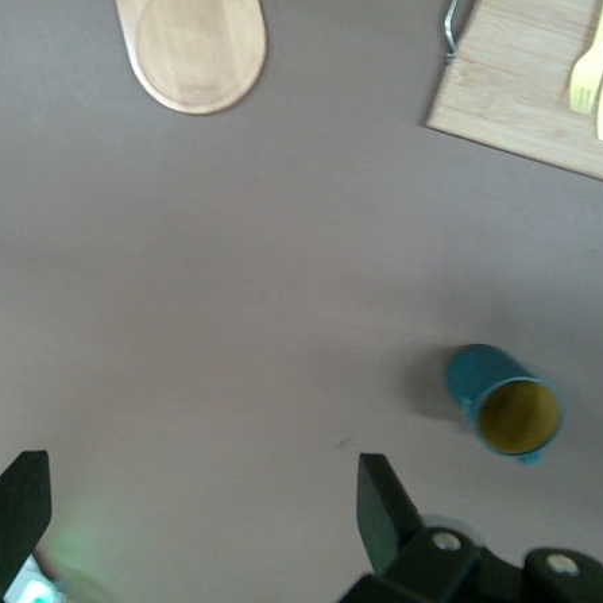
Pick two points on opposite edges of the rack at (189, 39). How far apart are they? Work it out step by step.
True size ≈ 14.3 cm
Edge pixels: (123, 35), (266, 35)
Size in the image = 266 - 123 = 143 px
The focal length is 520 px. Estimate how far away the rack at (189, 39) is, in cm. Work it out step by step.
Depth = focal length · true size / size in the image = 520 · 14.3 / 143 = 52.0 cm
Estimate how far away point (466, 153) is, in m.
0.530
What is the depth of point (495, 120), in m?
0.506
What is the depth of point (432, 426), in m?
0.597
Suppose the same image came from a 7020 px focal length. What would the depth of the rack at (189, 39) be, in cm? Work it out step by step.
Depth = focal length · true size / size in the image = 7020 · 14.3 / 143 = 702.0 cm
